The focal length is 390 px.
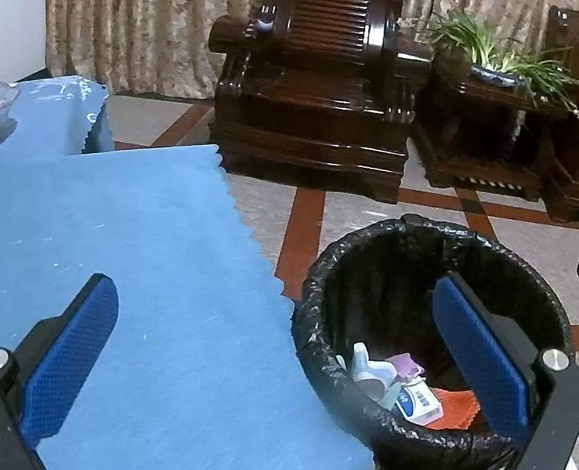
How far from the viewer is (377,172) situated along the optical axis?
1495 millimetres

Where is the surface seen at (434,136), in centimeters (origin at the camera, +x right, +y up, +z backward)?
(68.8, 44.8, -172.5)

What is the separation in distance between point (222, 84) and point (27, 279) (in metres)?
1.20

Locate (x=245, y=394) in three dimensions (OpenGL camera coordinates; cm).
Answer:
(-3.9, -15.1, -34.6)

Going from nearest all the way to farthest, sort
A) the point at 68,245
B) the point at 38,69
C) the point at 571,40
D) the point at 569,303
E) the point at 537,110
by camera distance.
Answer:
1. the point at 68,245
2. the point at 569,303
3. the point at 537,110
4. the point at 571,40
5. the point at 38,69

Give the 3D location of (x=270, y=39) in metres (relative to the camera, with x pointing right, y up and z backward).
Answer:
(-0.087, 0.951, -1.750)

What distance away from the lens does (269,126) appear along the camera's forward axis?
1464 mm

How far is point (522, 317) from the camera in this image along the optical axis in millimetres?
473

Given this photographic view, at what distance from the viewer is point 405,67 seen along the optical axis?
1.26 m

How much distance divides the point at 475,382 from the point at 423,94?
2.13m

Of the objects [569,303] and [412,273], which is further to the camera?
[569,303]

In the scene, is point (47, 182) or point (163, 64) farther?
point (163, 64)

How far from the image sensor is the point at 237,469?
0.938 ft

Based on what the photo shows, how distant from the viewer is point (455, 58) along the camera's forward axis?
160.3cm

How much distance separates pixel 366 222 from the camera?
4.738 ft

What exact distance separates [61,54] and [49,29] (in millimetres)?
206

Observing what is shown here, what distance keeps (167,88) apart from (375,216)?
1.59 meters

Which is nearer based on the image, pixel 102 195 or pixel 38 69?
pixel 102 195

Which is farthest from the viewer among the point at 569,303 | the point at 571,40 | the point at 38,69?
the point at 38,69

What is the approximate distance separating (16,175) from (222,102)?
993mm

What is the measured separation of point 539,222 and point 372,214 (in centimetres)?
83.9

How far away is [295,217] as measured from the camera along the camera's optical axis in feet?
4.69

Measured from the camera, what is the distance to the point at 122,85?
2243 mm
